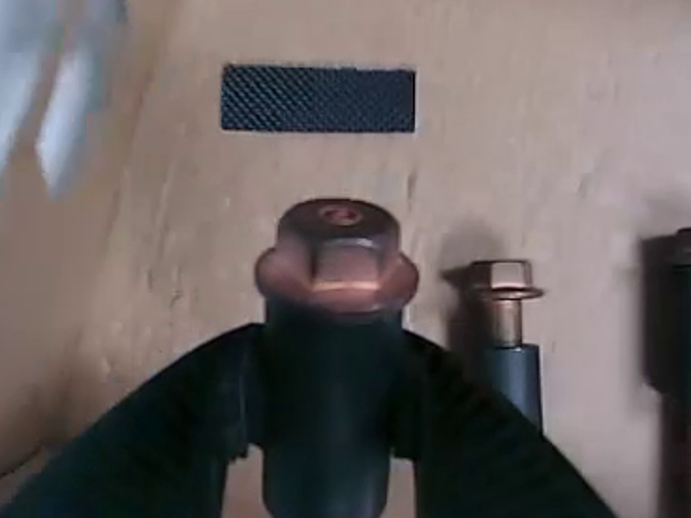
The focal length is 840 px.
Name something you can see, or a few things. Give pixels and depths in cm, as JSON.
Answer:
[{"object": "cardboard box", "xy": [586, 27], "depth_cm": 22.0}, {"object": "sleeve", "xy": [327, 430], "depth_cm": 12.5}]

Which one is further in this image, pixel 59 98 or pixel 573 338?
pixel 573 338

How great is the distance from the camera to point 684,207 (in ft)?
0.707

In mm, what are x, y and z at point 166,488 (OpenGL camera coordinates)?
(-20, -26, -98)

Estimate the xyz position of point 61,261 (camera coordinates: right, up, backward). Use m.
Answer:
(-0.065, -0.001, -0.195)

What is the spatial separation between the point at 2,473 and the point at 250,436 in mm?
89

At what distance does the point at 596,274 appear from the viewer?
0.703 ft

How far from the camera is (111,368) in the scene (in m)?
0.214

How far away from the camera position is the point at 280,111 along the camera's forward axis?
0.218 metres

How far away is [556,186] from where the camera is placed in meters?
0.216

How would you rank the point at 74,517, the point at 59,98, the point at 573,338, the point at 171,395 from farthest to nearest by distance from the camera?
1. the point at 573,338
2. the point at 59,98
3. the point at 171,395
4. the point at 74,517

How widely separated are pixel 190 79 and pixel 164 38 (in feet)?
0.041

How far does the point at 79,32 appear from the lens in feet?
0.580

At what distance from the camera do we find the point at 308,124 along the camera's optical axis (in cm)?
21.8

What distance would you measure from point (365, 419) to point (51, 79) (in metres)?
0.094

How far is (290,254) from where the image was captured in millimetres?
122

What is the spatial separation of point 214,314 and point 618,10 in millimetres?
131

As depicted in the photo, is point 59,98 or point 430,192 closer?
point 59,98
